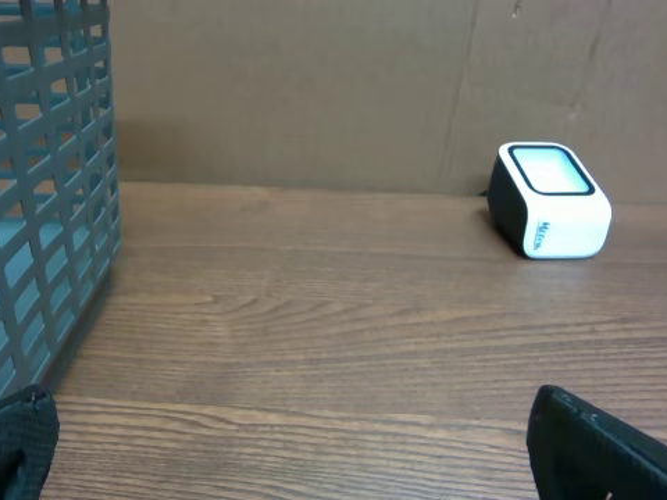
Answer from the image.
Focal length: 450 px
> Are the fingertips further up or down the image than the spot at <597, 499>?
up
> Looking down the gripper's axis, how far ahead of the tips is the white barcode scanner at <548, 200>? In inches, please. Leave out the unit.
13.9
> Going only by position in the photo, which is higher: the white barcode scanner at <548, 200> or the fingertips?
the white barcode scanner at <548, 200>
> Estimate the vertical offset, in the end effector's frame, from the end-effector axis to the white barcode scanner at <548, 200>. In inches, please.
down 3.1
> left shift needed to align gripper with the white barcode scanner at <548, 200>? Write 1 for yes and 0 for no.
0
